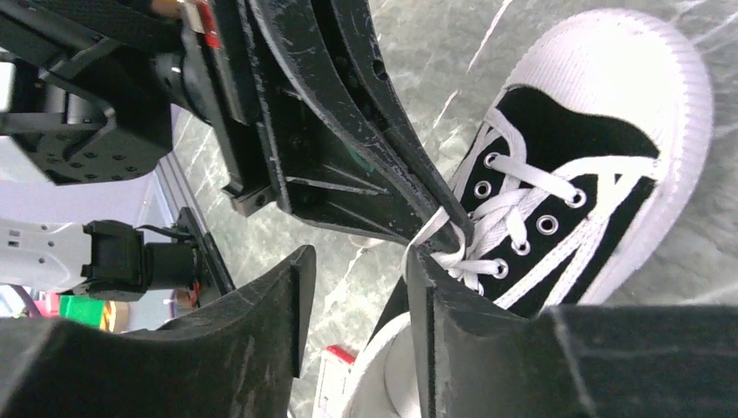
quick check: the black-and-white sneaker left or right of the tool tip
Right
Estimate the distance between the camera and the black-and-white sneaker.
16.0 cm
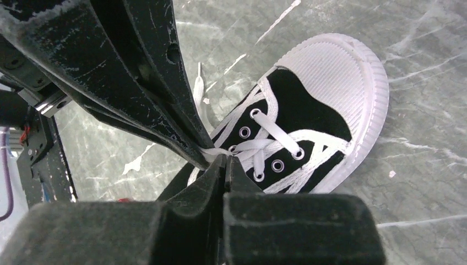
quick check: the sneaker left or right of the tool tip
Right
Estimate the distance between the camera and the sneaker.
16.0 cm
